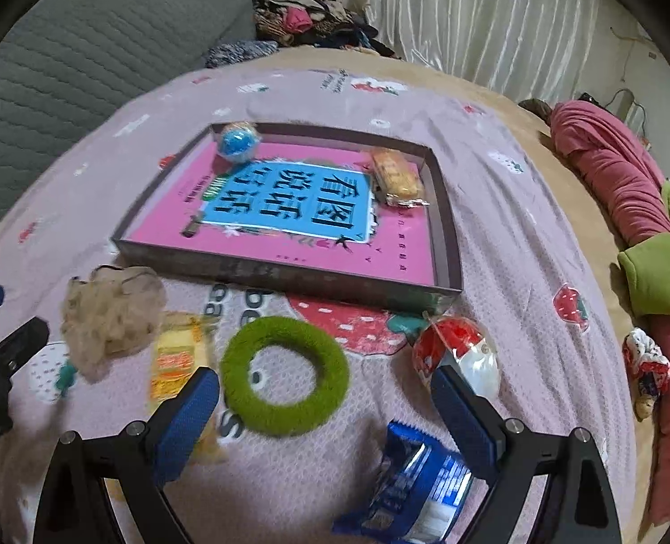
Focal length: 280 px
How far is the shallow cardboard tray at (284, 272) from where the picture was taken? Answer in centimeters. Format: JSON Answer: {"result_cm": 19.2}
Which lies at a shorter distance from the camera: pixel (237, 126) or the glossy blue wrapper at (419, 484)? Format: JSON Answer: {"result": "glossy blue wrapper at (419, 484)"}
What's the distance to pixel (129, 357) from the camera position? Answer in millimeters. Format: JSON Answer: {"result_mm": 153}
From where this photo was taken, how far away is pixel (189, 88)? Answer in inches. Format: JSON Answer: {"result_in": 20.0}
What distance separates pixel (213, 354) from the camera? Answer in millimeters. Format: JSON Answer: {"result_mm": 164}
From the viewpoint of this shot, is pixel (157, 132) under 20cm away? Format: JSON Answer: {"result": false}
